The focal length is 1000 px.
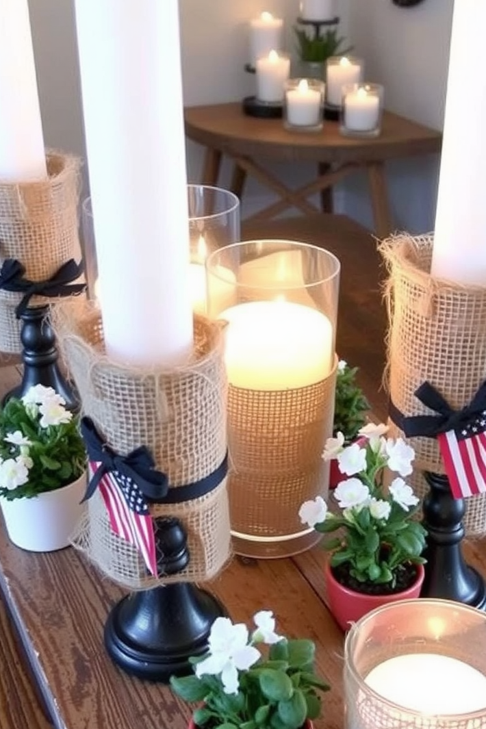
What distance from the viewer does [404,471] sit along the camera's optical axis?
619mm

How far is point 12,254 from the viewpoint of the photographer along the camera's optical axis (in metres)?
0.87

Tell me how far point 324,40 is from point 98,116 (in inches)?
89.8

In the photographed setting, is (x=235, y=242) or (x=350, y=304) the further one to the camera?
(x=350, y=304)

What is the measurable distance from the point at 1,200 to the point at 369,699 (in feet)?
1.74

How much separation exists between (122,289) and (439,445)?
235 mm

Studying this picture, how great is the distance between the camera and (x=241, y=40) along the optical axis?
2.81m

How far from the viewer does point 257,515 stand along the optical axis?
0.77 meters

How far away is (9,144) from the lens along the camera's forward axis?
86 centimetres

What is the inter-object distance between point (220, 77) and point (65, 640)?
2.36 m

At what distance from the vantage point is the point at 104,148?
524mm

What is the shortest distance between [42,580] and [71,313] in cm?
23

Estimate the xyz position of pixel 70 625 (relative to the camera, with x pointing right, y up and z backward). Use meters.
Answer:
(-0.12, -0.19, -0.70)

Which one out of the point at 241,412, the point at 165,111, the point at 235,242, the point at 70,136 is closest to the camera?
the point at 165,111

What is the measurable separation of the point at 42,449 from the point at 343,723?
31 centimetres

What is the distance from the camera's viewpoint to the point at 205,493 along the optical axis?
23.6 inches

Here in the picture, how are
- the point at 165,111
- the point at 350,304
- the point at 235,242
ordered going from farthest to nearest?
the point at 350,304 → the point at 235,242 → the point at 165,111

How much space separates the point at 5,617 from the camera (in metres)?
0.74

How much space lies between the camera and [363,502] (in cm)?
65

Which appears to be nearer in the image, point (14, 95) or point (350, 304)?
point (14, 95)

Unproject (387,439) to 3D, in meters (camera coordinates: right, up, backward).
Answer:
(0.10, -0.05, -0.69)

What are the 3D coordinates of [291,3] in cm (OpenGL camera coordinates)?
(13, 100, -282)

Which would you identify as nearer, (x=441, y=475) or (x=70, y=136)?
(x=441, y=475)
